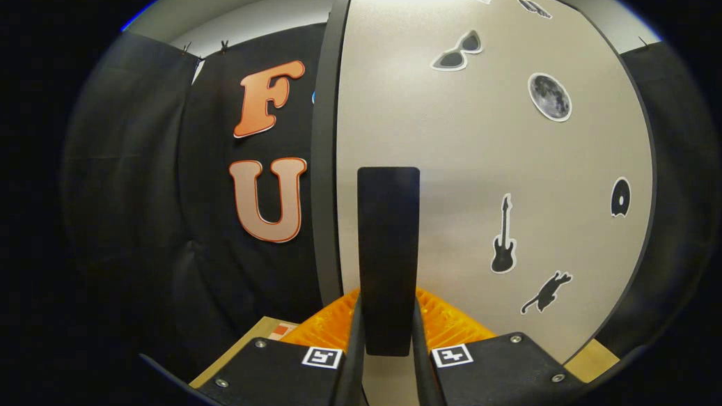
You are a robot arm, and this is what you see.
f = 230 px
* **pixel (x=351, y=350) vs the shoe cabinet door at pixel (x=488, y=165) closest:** pixel (x=351, y=350)
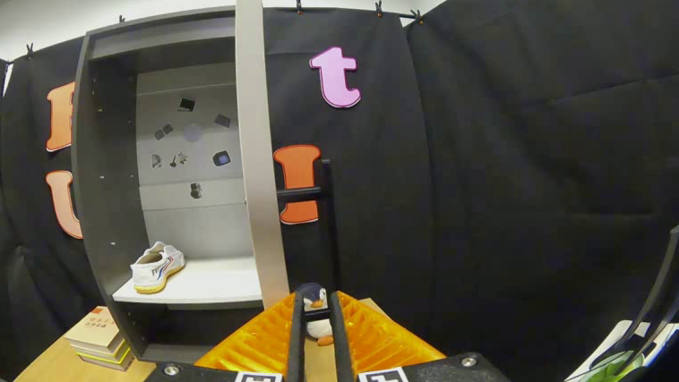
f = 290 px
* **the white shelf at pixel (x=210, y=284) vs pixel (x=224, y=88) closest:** the white shelf at pixel (x=210, y=284)
